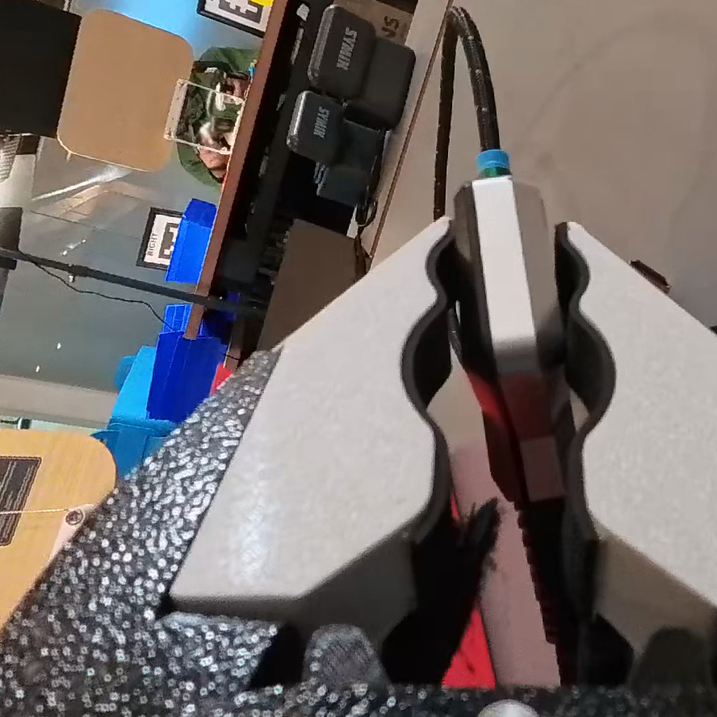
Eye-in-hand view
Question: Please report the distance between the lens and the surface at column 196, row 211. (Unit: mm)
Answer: around 2223 mm

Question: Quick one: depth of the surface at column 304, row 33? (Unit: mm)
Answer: around 1644 mm

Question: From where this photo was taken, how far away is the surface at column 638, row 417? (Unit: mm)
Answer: around 79 mm

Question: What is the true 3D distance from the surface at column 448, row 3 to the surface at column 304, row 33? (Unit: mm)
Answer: around 1269 mm

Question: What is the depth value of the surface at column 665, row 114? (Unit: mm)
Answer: around 182 mm

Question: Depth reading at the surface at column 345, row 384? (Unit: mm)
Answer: around 92 mm

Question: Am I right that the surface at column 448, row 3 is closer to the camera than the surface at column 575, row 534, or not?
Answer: no

